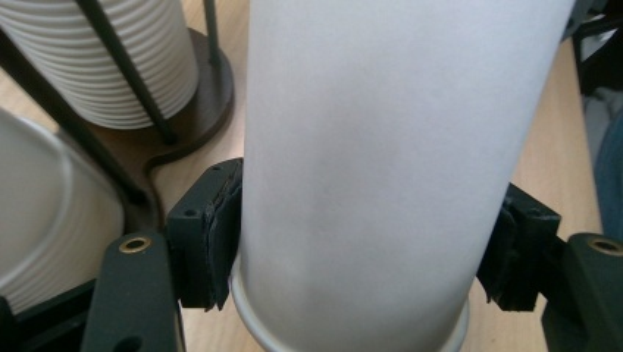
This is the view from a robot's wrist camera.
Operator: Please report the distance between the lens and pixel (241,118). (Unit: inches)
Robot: 8.3 inches.
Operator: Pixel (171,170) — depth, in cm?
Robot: 18.8 centimeters.
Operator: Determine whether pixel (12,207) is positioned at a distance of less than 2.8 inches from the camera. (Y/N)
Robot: N.
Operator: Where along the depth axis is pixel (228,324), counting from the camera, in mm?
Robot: 158 millimeters.
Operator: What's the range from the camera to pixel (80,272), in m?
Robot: 0.133 meters.
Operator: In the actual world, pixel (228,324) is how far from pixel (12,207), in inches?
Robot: 4.0 inches.
